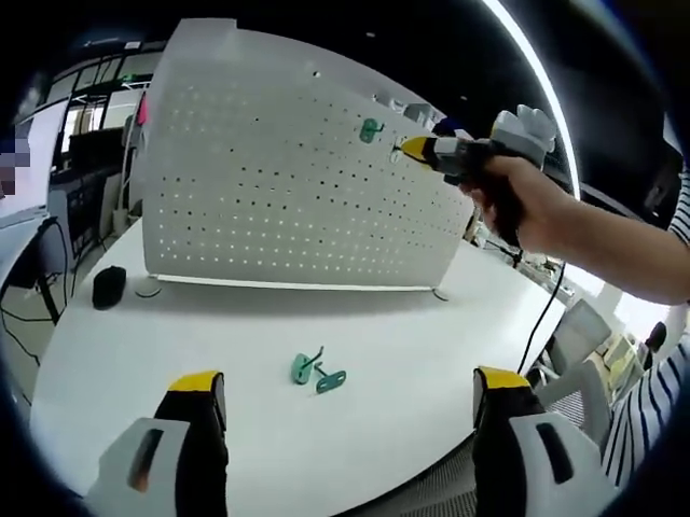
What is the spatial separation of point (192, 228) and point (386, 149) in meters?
0.356

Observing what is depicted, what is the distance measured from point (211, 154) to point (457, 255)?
1225 mm

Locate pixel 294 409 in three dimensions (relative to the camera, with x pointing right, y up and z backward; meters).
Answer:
(-0.058, -0.159, -0.213)

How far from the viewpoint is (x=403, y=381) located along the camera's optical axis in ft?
0.965

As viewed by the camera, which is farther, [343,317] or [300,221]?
[343,317]

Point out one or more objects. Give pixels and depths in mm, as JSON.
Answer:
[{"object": "desk", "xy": [162, 334], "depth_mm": 223}]

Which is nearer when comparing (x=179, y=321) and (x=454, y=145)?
(x=454, y=145)

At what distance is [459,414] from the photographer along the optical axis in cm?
25.0

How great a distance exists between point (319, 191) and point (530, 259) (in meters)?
3.610

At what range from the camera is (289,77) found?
0.800 feet

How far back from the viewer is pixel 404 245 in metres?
0.497

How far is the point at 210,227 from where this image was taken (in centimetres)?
31.4

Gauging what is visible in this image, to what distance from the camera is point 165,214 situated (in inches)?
10.54

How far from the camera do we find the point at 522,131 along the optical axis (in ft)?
0.495

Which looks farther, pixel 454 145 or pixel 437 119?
pixel 437 119

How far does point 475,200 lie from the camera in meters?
0.203

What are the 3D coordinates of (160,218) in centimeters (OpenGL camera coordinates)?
(-29.6, 7.6, -26.5)

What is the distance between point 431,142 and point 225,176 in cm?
28.6
